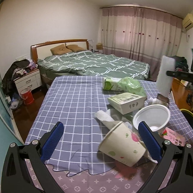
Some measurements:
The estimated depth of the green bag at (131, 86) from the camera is 35.2 cm.
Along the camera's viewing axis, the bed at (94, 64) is 145.9 cm out.
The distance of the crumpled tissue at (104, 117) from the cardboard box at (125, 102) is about 7.2 cm.
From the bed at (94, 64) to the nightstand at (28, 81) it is 133.6 cm.
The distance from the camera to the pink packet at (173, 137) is 16.5 cm.
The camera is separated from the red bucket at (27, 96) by 129.9 cm.
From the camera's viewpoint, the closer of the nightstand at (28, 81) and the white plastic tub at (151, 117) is the white plastic tub.
